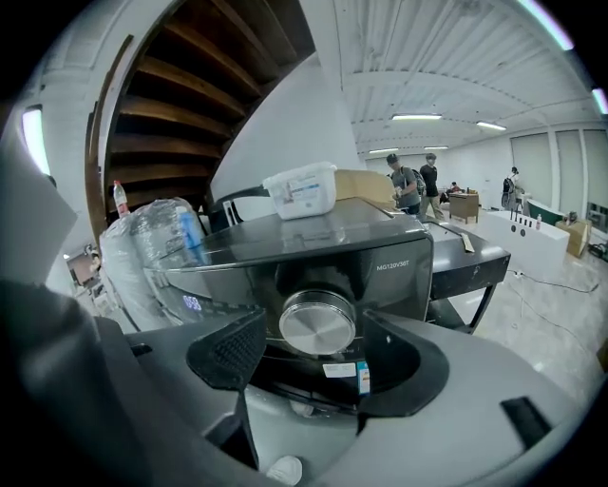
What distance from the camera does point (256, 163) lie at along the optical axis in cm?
143.5

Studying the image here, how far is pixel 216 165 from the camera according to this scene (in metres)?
1.46

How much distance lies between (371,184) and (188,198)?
210.1 centimetres

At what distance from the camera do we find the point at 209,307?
151mm

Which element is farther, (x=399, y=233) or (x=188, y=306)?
(x=188, y=306)

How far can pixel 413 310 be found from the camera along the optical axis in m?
0.11

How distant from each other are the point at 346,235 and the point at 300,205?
18.3cm

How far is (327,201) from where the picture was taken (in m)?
0.27

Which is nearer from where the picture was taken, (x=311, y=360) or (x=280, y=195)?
(x=311, y=360)

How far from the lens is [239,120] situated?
120.3 cm

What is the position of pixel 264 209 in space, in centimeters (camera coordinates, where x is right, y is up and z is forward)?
(-37.7, 27.4, 115.3)

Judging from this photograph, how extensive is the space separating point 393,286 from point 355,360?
10.3 centimetres

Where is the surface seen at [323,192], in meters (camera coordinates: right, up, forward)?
(0.026, 0.095, 0.263)

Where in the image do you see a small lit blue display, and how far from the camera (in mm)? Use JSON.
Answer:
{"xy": [191, 303], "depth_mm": 156}

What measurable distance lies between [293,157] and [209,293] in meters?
1.59

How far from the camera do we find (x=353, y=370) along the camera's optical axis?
0.14m

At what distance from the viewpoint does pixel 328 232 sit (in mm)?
125

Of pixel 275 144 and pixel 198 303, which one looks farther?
pixel 275 144
